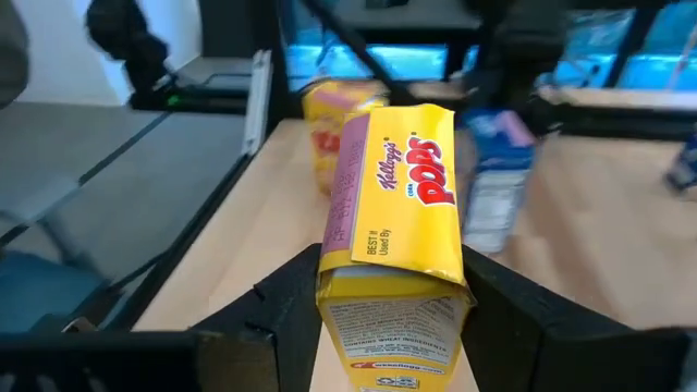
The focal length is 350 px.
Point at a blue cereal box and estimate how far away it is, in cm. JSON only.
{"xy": [494, 141], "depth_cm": 28.4}
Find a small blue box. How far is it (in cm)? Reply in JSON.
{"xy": [681, 178], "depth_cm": 40.7}
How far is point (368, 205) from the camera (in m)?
0.091
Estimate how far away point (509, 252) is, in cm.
35.1
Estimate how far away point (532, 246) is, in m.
0.355
